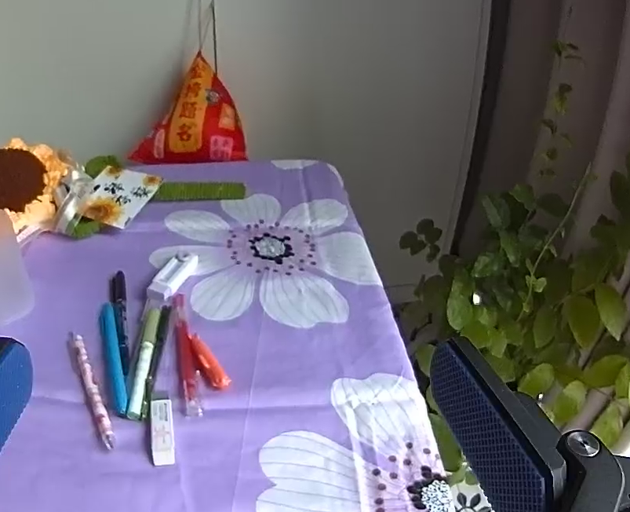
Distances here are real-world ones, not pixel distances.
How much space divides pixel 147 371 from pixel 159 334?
0.04 m

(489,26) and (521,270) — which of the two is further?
(489,26)

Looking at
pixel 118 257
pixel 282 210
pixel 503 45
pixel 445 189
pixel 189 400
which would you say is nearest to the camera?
pixel 189 400

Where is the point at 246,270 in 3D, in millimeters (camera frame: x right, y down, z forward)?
(-72, 16, 508)

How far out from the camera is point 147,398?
0.36 meters

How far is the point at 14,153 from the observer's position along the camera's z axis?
547mm

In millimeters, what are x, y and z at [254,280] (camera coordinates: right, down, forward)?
(-62, 26, 495)

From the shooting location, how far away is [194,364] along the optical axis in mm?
395

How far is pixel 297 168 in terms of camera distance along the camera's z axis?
0.69 metres

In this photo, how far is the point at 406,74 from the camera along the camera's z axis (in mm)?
876

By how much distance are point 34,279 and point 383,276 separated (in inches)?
33.36

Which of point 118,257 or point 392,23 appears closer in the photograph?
point 118,257

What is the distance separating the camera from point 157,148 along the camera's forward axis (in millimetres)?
743

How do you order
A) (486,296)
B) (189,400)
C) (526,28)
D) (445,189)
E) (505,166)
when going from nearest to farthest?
(189,400) < (486,296) < (526,28) < (505,166) < (445,189)

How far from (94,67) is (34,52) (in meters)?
0.12

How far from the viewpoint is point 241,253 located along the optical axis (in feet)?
1.74

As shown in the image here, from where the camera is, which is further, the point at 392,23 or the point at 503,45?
the point at 503,45

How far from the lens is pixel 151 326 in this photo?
0.41 m

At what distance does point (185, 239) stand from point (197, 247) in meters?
0.02

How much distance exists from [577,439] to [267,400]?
324mm

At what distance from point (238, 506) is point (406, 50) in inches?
31.91

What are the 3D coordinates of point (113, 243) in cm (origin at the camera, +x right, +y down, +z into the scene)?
(-23.2, -1.2, 52.5)

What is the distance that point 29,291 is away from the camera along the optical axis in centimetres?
42.1
